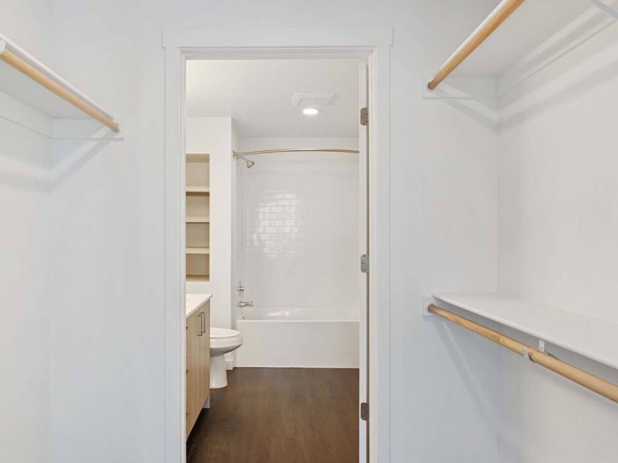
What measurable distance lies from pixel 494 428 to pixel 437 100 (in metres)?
1.42

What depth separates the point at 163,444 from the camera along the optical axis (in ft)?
6.86

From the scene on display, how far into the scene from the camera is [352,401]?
144 inches

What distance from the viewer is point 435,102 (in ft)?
7.33

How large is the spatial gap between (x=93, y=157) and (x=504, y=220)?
1756mm

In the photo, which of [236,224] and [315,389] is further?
[236,224]

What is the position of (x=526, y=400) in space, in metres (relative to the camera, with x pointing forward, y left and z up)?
(1.95, -0.82, -0.65)

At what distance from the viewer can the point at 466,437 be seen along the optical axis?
2.18 metres

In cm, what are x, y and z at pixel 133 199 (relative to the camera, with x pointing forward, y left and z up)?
(214, 76, 14)

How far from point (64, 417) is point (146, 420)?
360mm

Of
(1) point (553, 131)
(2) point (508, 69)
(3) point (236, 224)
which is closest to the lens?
(1) point (553, 131)

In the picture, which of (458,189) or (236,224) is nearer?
(458,189)

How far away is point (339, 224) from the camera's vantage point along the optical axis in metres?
5.40

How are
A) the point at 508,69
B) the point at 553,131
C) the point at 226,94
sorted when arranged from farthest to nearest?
the point at 226,94 > the point at 508,69 > the point at 553,131

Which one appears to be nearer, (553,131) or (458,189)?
(553,131)

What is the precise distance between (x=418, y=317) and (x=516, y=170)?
710 mm

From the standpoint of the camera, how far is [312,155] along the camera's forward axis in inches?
213

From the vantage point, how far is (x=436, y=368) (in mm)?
2186

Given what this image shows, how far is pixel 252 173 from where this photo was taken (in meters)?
5.38

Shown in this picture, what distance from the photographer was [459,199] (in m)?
2.22

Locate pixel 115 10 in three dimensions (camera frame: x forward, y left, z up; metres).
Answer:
(2.17, 0.83, 0.94)

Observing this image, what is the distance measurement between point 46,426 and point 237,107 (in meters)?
2.91

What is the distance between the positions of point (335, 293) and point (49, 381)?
3596 millimetres
